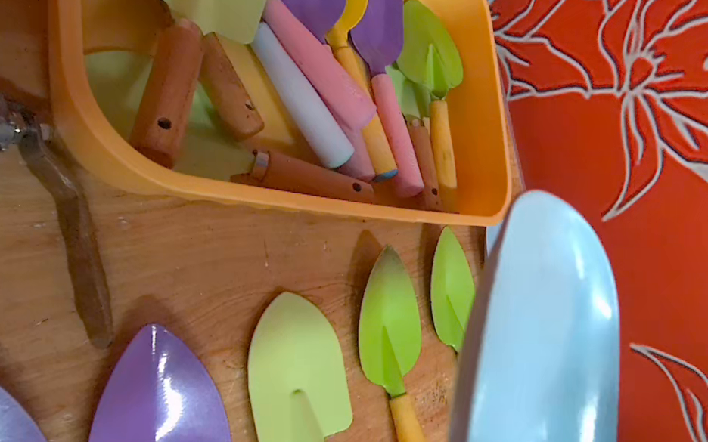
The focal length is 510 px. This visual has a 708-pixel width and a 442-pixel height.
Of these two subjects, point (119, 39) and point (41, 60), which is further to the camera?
point (119, 39)

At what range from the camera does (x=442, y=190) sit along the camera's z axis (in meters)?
0.453

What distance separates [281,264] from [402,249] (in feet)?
0.405

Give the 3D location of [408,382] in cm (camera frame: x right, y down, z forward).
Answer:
(4.9, 12.7, 42.3)

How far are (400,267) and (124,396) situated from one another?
215mm

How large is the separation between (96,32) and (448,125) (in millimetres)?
274

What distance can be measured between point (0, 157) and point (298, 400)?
0.669ft

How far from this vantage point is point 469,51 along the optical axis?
495mm

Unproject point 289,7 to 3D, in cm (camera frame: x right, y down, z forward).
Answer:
(-4.1, -14.2, 37.7)

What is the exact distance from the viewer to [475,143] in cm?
47.5

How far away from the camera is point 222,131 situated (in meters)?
0.345

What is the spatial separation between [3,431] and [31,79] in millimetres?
156

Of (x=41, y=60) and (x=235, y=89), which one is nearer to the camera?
(x=41, y=60)

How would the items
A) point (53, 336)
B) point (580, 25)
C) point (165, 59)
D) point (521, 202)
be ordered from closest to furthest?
point (521, 202) < point (53, 336) < point (165, 59) < point (580, 25)

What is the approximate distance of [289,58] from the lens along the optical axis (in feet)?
1.198

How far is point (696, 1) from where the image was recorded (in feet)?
1.732

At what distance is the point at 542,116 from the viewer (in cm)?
68.2

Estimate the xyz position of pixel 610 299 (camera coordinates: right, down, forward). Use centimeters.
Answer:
(6.7, 1.9, 12.2)

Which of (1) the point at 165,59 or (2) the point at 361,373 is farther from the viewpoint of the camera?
(2) the point at 361,373

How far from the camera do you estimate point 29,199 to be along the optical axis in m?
0.281

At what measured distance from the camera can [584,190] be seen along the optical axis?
0.648 m

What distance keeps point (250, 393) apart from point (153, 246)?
3.89 inches

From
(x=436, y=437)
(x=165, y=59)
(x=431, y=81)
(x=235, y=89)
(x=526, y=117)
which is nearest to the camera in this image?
(x=165, y=59)
